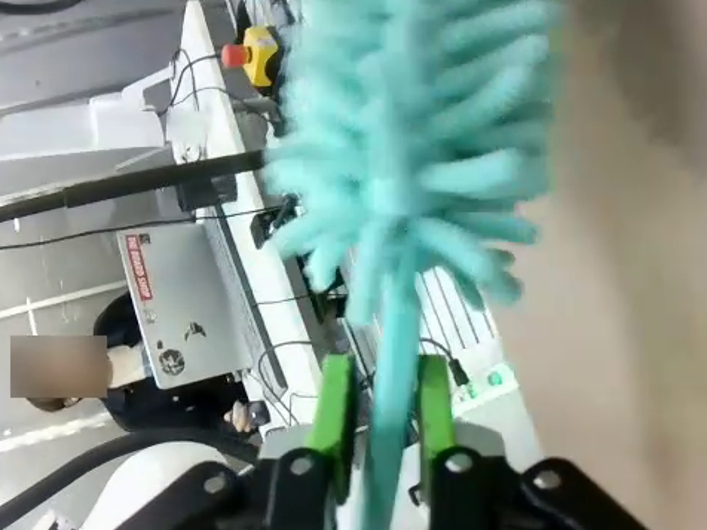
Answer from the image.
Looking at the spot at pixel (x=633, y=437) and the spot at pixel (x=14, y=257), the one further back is the spot at pixel (x=14, y=257).
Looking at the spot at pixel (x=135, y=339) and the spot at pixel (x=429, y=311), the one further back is the spot at pixel (x=135, y=339).
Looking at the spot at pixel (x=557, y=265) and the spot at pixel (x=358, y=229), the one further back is the spot at pixel (x=557, y=265).
